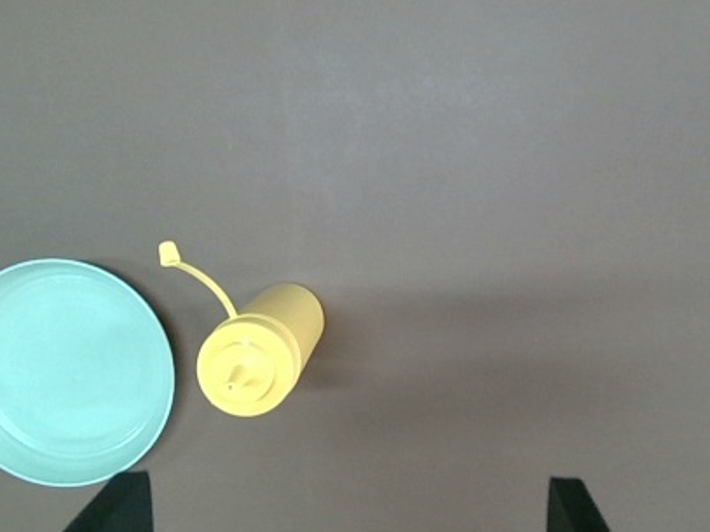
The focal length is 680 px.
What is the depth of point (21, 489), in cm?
60.6
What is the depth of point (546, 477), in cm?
59.4
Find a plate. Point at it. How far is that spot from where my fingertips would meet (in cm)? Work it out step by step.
Where the fingertips would meet: pixel (355, 494), depth ~ 16.4 cm
Plate: pixel (56, 354), depth ~ 58.6 cm
Ahead = object depth - fingertip depth = 58.6 - 16.4 = 42.2 cm
Right of the fingertips ~ -28.9 cm
Down from the fingertips ~ 3.3 cm
Straight-line distance = sqrt(ahead**2 + right**2 + down**2) = sqrt(42.2**2 + (-28.9)**2 + 3.3**2) = 51.3 cm
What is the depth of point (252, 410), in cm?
42.4
